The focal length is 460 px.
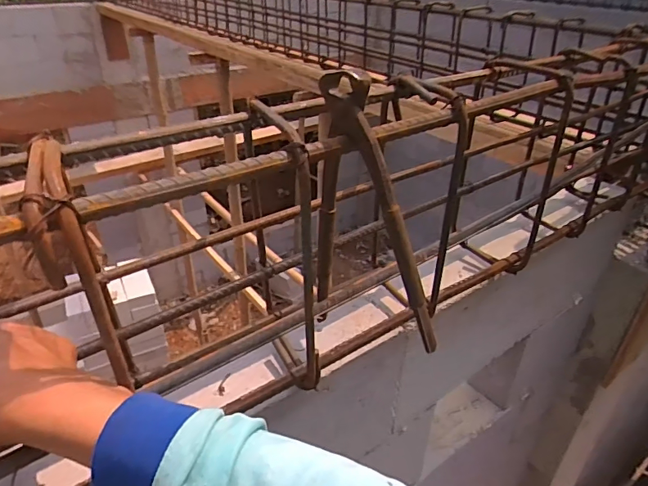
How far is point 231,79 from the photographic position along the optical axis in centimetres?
221.8

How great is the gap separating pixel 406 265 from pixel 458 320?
0.295 meters

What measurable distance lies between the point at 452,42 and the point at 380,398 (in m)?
0.927

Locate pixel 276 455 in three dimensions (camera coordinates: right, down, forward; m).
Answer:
(-0.025, 0.111, 0.239)

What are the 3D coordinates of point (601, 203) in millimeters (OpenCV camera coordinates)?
(413, -59, 679)

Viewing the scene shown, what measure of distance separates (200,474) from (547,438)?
115.5 centimetres

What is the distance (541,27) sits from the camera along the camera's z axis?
0.916 meters

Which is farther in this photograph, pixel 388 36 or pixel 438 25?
pixel 388 36

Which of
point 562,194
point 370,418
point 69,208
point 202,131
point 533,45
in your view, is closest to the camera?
point 69,208

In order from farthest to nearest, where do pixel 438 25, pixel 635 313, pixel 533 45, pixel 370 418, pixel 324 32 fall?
pixel 324 32
pixel 438 25
pixel 533 45
pixel 635 313
pixel 370 418

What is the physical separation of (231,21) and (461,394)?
175.2cm

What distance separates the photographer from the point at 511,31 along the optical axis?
0.975 metres

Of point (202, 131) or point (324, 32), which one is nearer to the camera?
point (202, 131)

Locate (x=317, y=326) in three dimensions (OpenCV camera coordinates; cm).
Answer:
(-0.7, 9.4, 52.0)

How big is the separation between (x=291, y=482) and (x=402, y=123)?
252mm

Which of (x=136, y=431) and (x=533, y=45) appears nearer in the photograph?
(x=136, y=431)

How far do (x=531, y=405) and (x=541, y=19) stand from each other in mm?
795

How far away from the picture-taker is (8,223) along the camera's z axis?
0.214m

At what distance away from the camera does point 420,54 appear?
1233 millimetres

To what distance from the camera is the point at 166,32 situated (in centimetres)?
245.6

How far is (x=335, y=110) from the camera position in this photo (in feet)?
1.027

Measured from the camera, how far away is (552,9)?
0.887 m

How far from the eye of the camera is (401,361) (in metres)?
0.544
